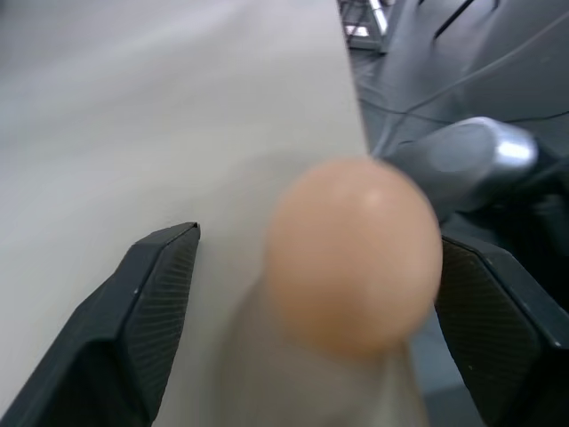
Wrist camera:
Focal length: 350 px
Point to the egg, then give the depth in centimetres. (356, 253), 7.0 centimetres
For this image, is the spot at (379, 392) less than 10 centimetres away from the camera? yes
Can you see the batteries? no
